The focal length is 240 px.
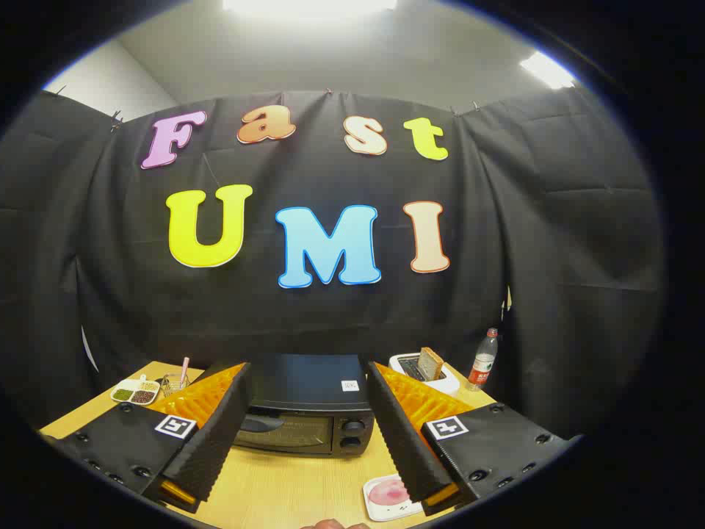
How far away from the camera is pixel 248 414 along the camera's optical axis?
0.265m

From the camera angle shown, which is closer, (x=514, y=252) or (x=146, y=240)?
(x=146, y=240)

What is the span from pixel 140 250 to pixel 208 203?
1.107 feet

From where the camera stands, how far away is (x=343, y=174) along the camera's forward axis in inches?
30.72

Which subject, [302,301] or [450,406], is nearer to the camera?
[450,406]

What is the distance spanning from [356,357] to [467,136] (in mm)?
1218

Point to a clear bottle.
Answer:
(484, 366)

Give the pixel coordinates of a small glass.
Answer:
(174,383)

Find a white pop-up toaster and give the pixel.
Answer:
[424,370]

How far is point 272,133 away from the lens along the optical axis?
73.4cm

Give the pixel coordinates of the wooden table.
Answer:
(281,488)

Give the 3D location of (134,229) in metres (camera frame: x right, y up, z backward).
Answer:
(-0.804, 0.159, -0.587)

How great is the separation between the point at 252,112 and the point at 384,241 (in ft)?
2.680

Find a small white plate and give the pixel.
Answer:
[388, 496]

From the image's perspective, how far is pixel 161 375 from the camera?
0.504m

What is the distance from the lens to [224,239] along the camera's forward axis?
67.2cm

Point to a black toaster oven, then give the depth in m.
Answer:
[305, 404], 0.301 m

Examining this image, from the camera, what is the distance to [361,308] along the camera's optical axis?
0.767 m

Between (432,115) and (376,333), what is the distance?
1.182 metres

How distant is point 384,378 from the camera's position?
0.120 meters

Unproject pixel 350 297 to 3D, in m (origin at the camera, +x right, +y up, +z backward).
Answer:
(-0.005, -0.121, -0.760)

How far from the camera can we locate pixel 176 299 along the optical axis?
2.045 ft

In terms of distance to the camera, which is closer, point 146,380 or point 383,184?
point 146,380
